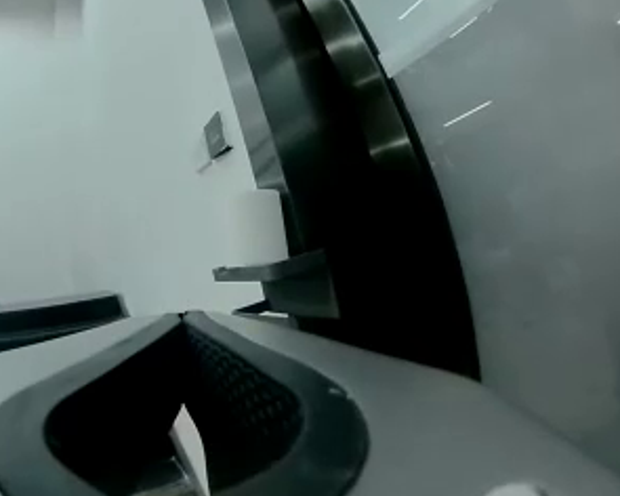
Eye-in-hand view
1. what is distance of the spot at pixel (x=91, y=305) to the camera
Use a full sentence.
Seen from the camera, the spot at pixel (x=91, y=305) lies at a depth of 1.935m.
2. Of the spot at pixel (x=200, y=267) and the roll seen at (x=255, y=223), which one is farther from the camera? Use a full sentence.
Seen from the camera, of the roll seen at (x=255, y=223) and the spot at pixel (x=200, y=267) the further one is the spot at pixel (x=200, y=267).
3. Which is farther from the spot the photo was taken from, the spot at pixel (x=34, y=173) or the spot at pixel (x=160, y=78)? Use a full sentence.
Looking at the spot at pixel (x=34, y=173) and the spot at pixel (x=160, y=78), the one further back is the spot at pixel (x=34, y=173).
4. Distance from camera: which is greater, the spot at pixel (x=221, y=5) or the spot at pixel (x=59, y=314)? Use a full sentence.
Of the spot at pixel (x=221, y=5) and the spot at pixel (x=59, y=314), the one with the larger depth is the spot at pixel (x=59, y=314).
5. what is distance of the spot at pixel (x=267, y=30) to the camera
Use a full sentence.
The z-distance from the camera to the spot at pixel (x=267, y=30) is 0.517m.
